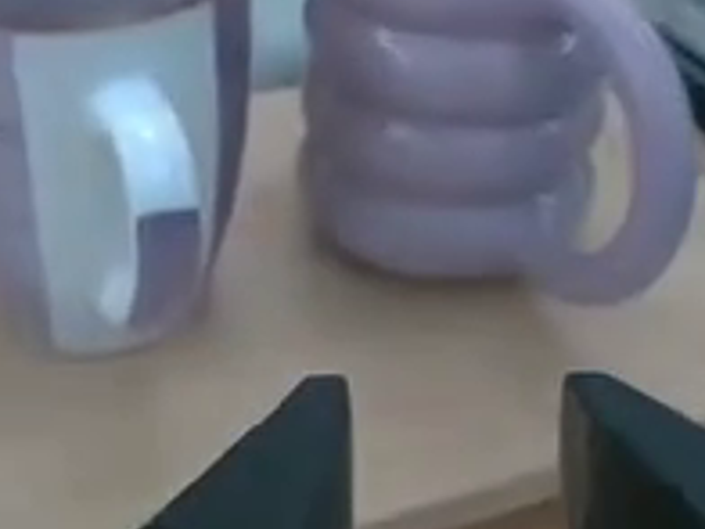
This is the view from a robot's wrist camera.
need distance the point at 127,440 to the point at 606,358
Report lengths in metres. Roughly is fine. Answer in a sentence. I get 0.13 m.
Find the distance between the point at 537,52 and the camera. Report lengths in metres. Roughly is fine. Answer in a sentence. The point at 537,52 sits about 0.29 m away.
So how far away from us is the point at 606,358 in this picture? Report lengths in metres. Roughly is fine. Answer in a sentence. Its depth is about 0.32 m.
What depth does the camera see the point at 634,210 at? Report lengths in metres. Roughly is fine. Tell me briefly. Maybe 0.27 m.
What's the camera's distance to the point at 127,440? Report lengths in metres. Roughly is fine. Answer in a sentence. It's about 0.29 m away.
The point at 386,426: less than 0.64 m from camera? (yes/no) yes
